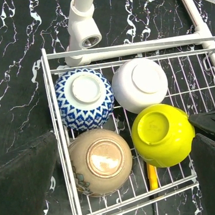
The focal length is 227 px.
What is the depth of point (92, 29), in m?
0.332
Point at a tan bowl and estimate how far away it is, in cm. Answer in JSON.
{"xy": [100, 161], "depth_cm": 33.5}
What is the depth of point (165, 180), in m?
0.473
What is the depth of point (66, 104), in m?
0.366
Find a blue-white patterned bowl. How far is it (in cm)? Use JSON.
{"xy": [84, 98], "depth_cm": 36.1}
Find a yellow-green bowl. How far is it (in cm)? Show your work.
Location: (163, 135)
Edge pixels: (148, 107), (177, 164)
Apparent size = sqrt((177 - 148)**2 + (164 - 107)**2) = 64 px
Actual size ~ 10.5 cm
Distance = focal length * actual size / apparent size = 227 * 10.5 / 64 = 37.2 cm
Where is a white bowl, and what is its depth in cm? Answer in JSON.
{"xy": [140, 84], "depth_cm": 40.5}
